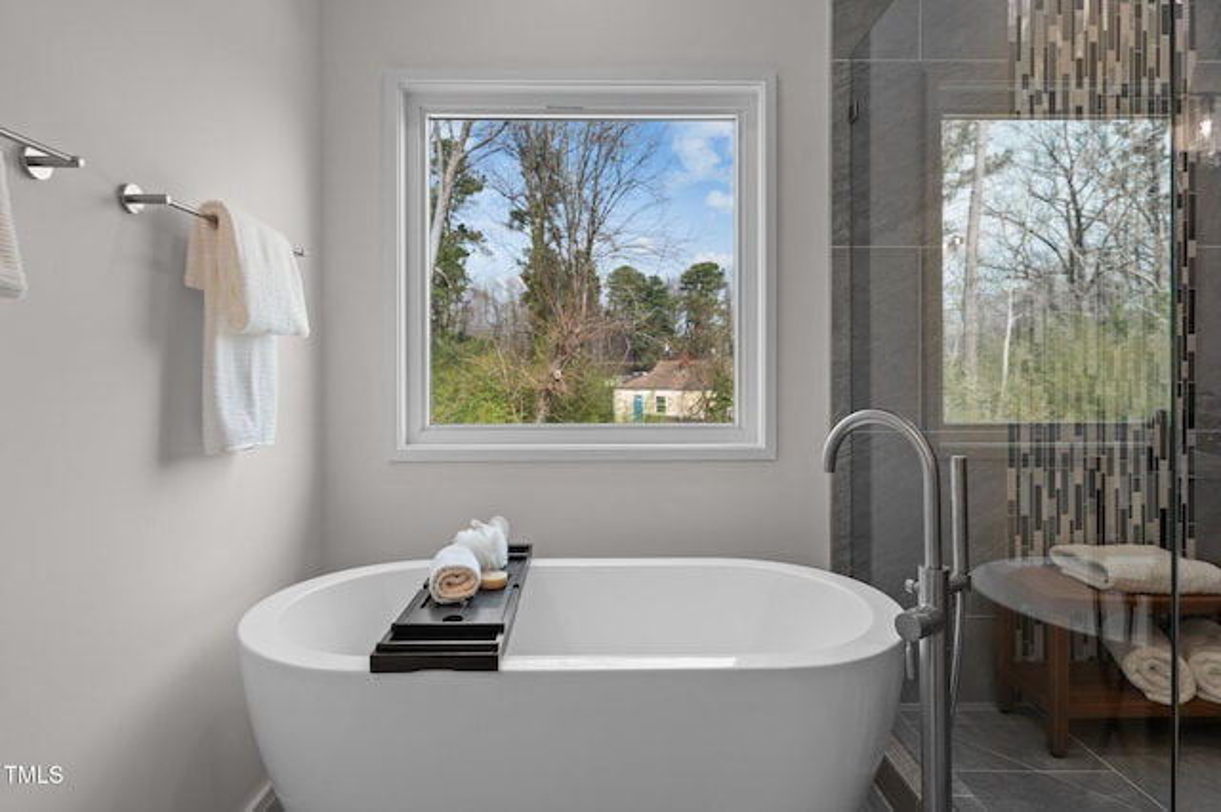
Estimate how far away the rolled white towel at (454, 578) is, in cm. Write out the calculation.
Edge pixels: (454, 544), (454, 604)
Physical size across the view: about 14.7 cm
Size in the image = 604 - 544 = 60 px
Focal length: about 730 px
Distance = focal length * physical size / size in the image = 730 * 14.7 / 60 = 178.8 cm
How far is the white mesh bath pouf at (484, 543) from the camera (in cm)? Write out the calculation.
Edge pixels: (453, 541), (509, 541)
Physical size across the view: about 15.3 cm
Size in the image = 509 - 453 = 56 px
Distance = focal length * physical size / size in the image = 730 * 15.3 / 56 = 199.4 cm
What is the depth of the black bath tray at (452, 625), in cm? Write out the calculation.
Edge pixels: (370, 671), (531, 546)
Physical size across the view: about 41.1 cm
Size in the image = sqrt((531 - 370)^2 + (671 - 546)^2) = 204 px
Distance = focal length * physical size / size in the image = 730 * 41.1 / 204 = 147.1 cm
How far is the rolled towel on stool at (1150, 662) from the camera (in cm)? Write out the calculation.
Edge pixels: (1133, 622), (1188, 702)
Physical size across the view: about 15.6 cm
Size in the image = sqrt((1188 - 1133)^2 + (702 - 622)^2) = 97 px
Distance = focal length * physical size / size in the image = 730 * 15.6 / 97 = 117.4 cm
